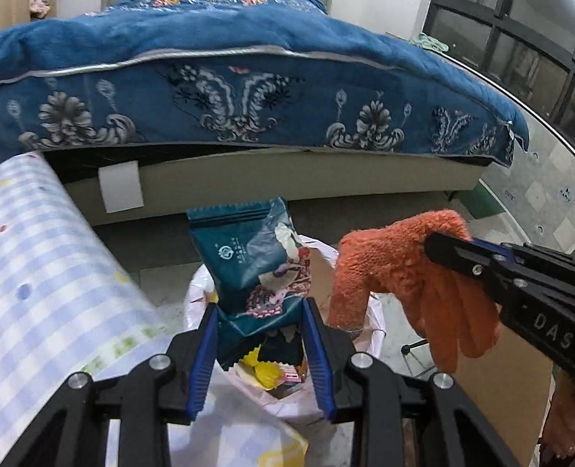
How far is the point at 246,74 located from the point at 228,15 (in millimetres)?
113

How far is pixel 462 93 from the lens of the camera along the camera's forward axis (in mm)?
555

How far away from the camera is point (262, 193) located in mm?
656

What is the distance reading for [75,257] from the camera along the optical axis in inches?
7.02

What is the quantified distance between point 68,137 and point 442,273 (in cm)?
53.1

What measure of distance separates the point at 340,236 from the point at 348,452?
2.002ft

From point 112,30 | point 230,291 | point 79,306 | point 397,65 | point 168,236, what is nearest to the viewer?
point 230,291

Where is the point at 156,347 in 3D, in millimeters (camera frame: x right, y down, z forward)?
(-85, 75, 157)

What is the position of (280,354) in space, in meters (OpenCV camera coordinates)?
(-0.002, 0.054, 0.115)

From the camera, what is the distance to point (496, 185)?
57.82 inches

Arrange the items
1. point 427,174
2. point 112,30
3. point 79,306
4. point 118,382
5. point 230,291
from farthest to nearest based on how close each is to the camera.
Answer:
point 427,174, point 112,30, point 79,306, point 230,291, point 118,382

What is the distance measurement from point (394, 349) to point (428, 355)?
0.11 m

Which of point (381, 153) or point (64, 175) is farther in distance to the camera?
point (381, 153)

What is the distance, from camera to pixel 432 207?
1096 mm

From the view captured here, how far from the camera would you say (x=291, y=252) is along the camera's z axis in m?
0.12

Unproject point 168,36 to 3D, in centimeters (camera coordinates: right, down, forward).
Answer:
(-16.3, -29.1, 30.0)

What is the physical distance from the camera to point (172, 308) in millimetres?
583

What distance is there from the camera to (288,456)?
0.426ft

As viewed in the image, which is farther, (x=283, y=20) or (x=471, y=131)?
(x=471, y=131)

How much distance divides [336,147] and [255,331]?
1.788 feet

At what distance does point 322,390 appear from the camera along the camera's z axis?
74 millimetres

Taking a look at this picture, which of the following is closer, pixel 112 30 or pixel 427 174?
pixel 112 30

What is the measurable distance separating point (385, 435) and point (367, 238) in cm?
14.4
